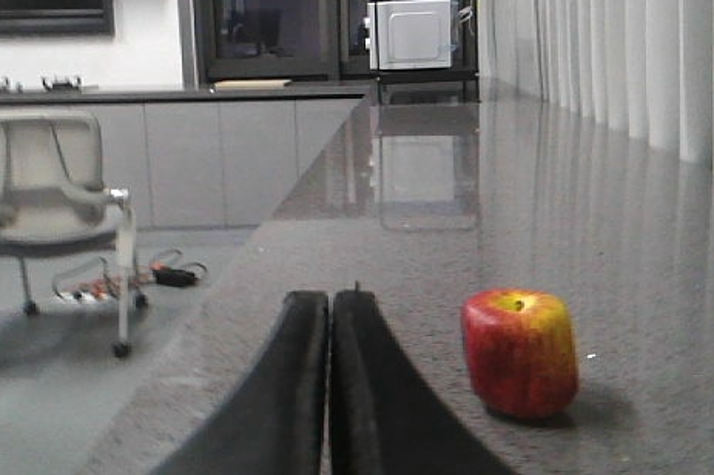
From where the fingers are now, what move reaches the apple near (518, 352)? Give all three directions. 10.5 cm right, 18.0 cm down and 25.0 cm forward to reach the apple near (518, 352).
